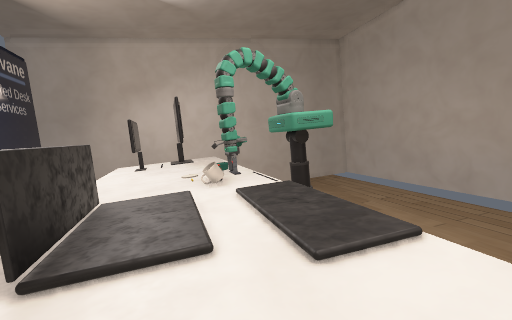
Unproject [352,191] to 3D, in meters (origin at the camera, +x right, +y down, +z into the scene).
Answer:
(1.421, 0.464, 4.057)

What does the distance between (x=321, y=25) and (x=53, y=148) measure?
15.406 feet

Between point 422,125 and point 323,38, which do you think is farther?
point 323,38

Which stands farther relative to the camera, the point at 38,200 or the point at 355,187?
the point at 355,187

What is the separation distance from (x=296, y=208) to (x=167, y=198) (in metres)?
0.580

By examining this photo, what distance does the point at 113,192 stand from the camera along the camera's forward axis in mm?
1575

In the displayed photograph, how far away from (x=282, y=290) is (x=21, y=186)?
58.2cm

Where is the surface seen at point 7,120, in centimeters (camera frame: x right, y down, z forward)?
(-270.5, -43.0, 299.8)

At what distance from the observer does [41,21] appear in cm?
346.5

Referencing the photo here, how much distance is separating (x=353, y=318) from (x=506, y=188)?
144.59 inches

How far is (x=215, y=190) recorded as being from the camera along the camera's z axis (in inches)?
52.87

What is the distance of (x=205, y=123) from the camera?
4.734 meters

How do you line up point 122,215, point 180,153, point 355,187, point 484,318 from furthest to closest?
point 355,187
point 180,153
point 122,215
point 484,318

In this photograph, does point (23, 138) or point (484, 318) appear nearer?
point (484, 318)

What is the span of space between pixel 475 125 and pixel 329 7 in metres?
2.421

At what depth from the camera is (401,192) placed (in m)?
3.743

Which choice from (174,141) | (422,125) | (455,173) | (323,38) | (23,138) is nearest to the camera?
(23,138)

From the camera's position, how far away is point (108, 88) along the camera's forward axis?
4253mm

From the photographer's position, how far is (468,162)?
3.334 m

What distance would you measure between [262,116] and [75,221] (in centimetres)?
433.9

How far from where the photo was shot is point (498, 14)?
112.52 inches

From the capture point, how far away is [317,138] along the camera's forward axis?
17.741 feet

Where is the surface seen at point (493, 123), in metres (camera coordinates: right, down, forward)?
(2.610, -0.401, 3.027)
